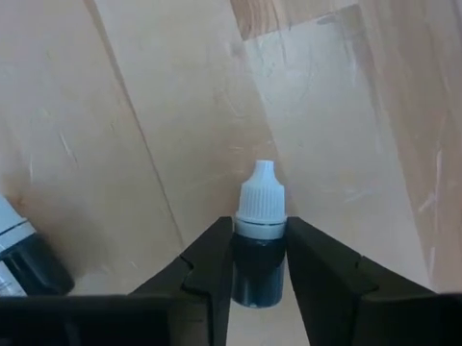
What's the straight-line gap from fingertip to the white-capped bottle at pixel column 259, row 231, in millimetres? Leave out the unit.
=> 12
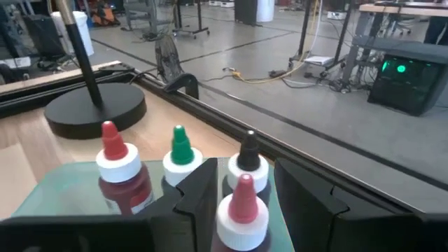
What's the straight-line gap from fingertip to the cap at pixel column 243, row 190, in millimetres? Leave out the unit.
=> 13
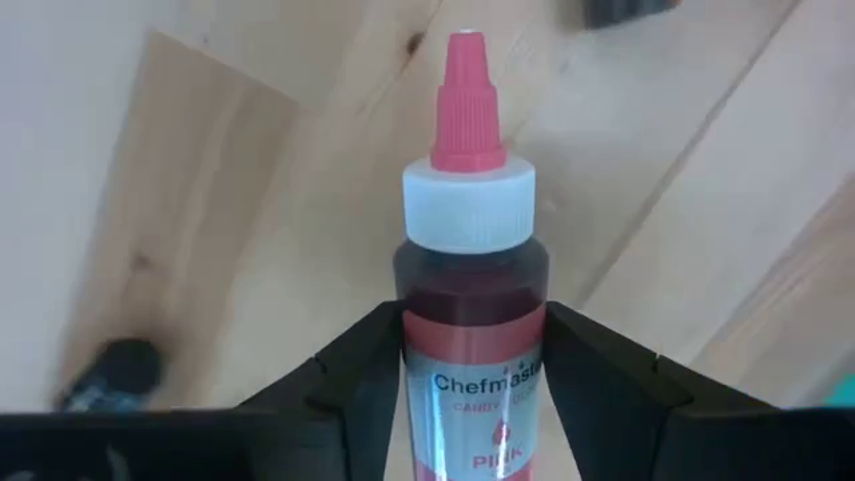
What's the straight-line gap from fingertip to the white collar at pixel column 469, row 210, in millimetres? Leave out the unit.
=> 36
